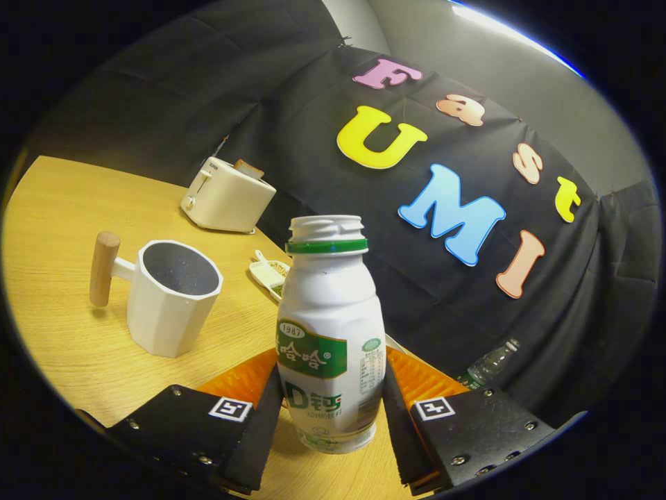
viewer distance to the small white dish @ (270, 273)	0.46 metres.
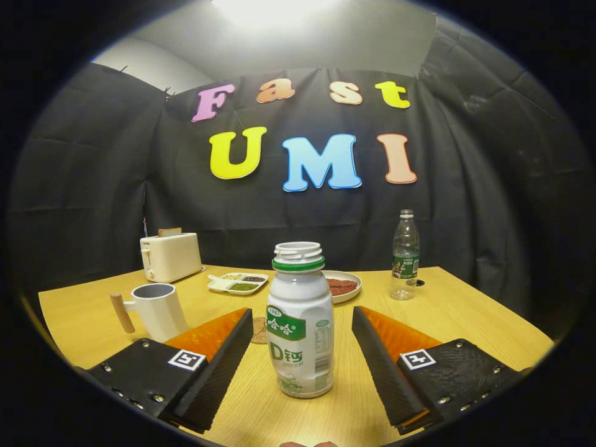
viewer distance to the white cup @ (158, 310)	0.21 metres.
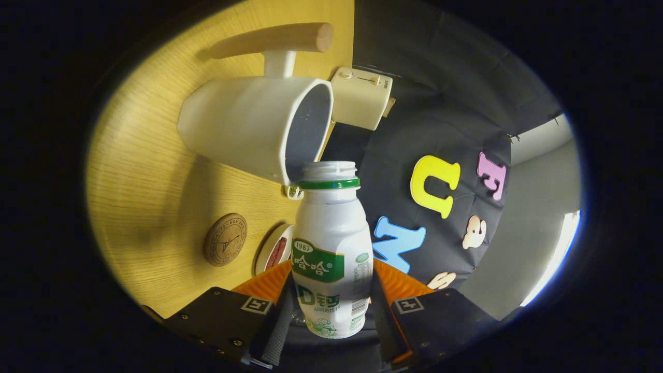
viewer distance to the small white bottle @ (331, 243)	0.09 metres.
